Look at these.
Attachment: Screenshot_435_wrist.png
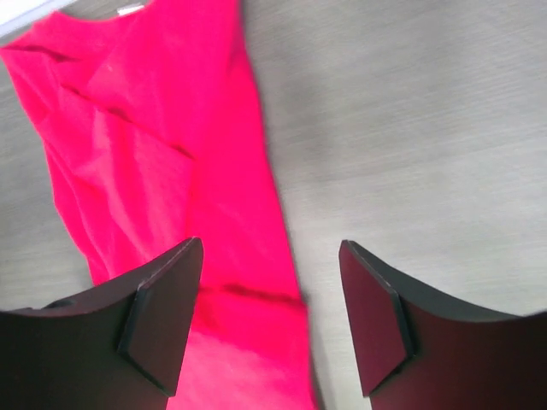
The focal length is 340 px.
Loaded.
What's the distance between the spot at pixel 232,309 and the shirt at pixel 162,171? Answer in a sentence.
The distance from the spot at pixel 232,309 to the shirt at pixel 162,171 is 136 millimetres.
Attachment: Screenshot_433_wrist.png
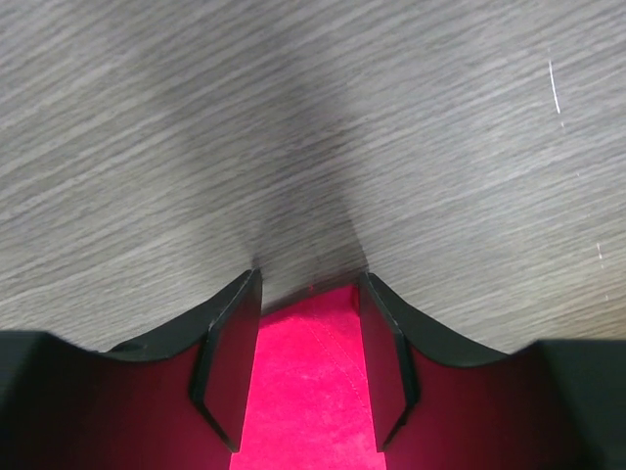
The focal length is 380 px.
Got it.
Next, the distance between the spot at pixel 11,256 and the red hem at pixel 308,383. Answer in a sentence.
The spot at pixel 11,256 and the red hem at pixel 308,383 are 134 millimetres apart.
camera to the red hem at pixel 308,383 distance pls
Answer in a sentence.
Measured from the camera, the red hem at pixel 308,383 is 171 millimetres away.
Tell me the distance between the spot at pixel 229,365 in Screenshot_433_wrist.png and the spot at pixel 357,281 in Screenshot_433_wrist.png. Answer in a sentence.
Measured point to point, the spot at pixel 229,365 in Screenshot_433_wrist.png and the spot at pixel 357,281 in Screenshot_433_wrist.png are 72 millimetres apart.
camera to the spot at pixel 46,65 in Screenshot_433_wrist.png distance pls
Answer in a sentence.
The range from the camera to the spot at pixel 46,65 in Screenshot_433_wrist.png is 124 millimetres.
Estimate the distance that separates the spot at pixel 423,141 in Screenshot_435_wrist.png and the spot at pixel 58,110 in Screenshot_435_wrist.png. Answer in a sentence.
The distance of the spot at pixel 423,141 in Screenshot_435_wrist.png from the spot at pixel 58,110 in Screenshot_435_wrist.png is about 310 millimetres.
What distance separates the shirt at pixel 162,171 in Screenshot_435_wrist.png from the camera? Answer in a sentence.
Seen from the camera, the shirt at pixel 162,171 in Screenshot_435_wrist.png lies at a depth of 284 millimetres.
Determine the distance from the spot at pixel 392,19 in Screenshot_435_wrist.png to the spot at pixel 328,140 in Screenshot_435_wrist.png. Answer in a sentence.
Measured in 3D, the distance from the spot at pixel 392,19 in Screenshot_435_wrist.png to the spot at pixel 328,140 in Screenshot_435_wrist.png is 91 millimetres.
